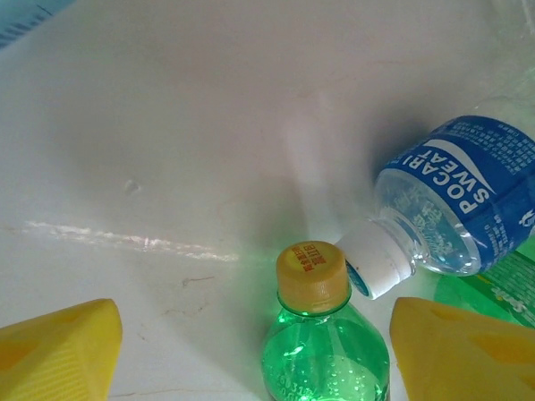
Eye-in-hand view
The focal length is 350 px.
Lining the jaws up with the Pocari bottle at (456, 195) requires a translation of 7.9 cm to the right and 0.9 cm up.
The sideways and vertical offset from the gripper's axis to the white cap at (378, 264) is 5.2 cm to the right and 2.1 cm down.
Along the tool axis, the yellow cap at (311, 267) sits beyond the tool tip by 4.5 cm.
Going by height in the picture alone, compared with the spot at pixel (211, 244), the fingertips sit lower.
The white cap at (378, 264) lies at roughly 14.7 cm from the camera.
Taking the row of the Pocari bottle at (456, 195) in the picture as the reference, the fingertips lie below it.
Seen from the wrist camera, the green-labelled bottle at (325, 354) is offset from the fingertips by 3.0 cm to the right.
